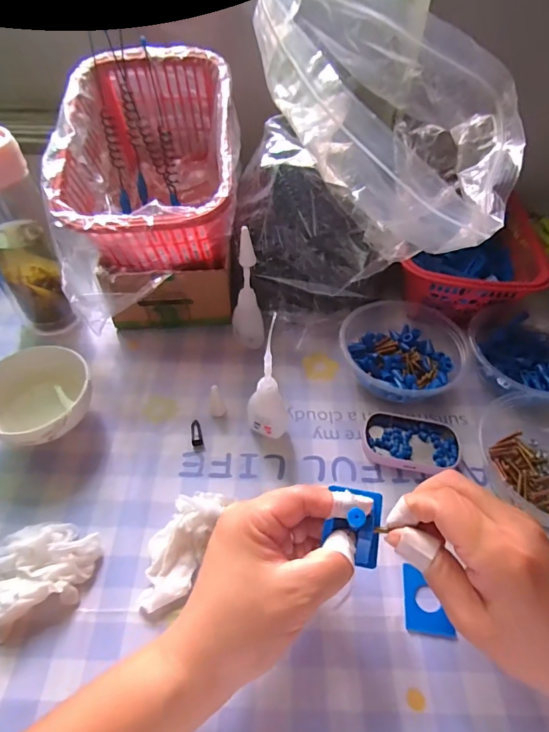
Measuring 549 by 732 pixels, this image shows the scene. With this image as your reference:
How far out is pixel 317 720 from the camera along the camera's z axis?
253 mm

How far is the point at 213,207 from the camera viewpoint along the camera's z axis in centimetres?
34.7

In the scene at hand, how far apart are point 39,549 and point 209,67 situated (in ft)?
1.530

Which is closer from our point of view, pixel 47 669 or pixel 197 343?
pixel 47 669

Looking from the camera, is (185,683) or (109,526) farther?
(109,526)

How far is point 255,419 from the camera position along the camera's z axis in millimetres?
367

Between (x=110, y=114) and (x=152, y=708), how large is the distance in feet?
1.649

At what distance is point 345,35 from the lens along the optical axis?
1.187ft

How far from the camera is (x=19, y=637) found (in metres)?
0.276

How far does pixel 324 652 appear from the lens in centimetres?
27.5

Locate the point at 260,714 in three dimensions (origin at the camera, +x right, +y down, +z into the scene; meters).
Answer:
(-0.009, 0.207, 0.253)

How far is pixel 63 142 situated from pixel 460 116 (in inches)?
13.40

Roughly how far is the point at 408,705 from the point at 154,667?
15.9 cm

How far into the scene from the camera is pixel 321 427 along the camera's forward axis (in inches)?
15.10

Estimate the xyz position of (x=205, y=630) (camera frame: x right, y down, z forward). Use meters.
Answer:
(-0.034, 0.129, 0.208)

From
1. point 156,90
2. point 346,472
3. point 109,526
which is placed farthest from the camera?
point 156,90

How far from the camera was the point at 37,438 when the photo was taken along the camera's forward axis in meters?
0.327

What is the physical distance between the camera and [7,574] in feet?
0.959

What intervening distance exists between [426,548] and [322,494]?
6.4 centimetres

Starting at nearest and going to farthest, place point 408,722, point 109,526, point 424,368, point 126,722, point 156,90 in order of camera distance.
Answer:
point 126,722
point 408,722
point 109,526
point 424,368
point 156,90

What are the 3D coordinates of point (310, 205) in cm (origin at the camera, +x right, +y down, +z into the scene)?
(3.3, -14.5, 38.3)

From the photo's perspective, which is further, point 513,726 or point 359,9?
point 359,9
